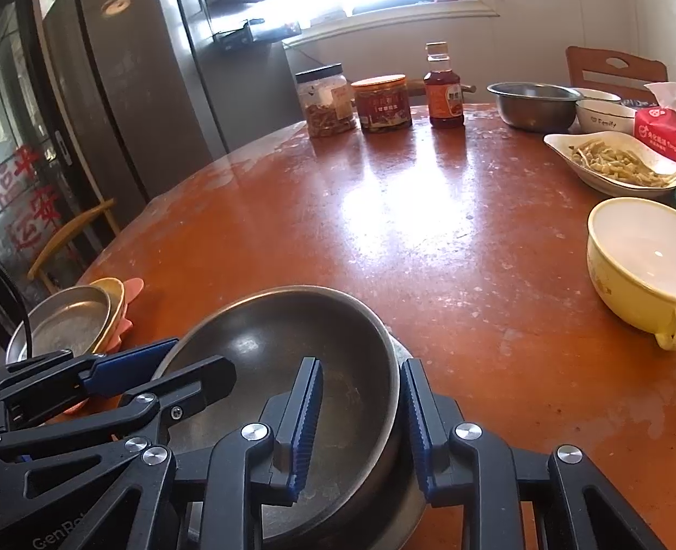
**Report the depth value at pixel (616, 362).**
0.138 meters.

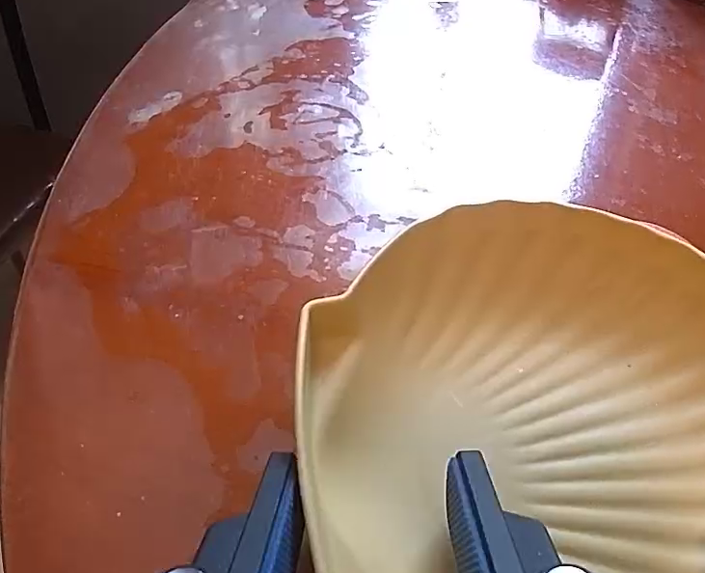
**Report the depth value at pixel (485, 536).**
0.090 meters.

